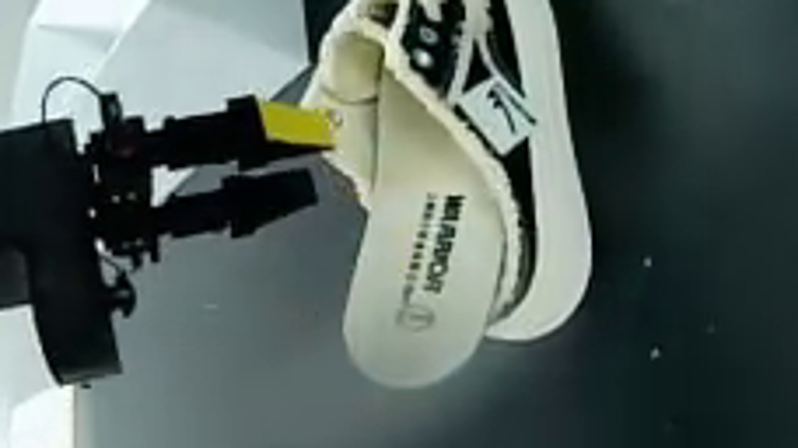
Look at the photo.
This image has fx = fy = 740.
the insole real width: 6 centimeters
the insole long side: 11 centimeters
